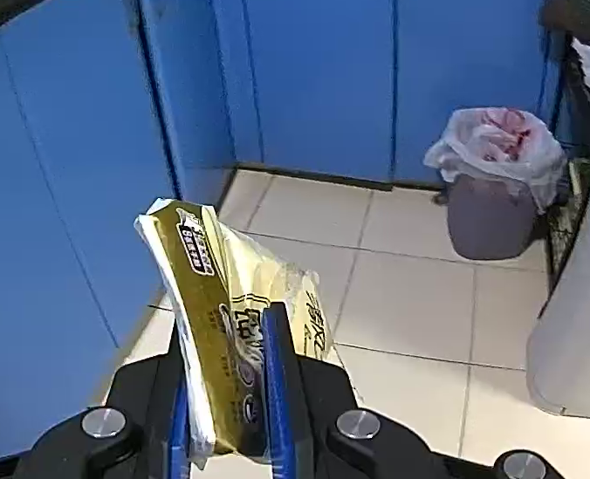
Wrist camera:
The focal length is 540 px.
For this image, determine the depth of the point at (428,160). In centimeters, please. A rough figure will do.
123 cm

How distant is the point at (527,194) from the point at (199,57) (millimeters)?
818 mm

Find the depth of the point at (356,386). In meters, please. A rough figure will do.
1.04 m

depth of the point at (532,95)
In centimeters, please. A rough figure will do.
120 cm

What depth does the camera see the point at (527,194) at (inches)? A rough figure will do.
44 in

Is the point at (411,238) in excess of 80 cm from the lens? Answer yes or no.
yes

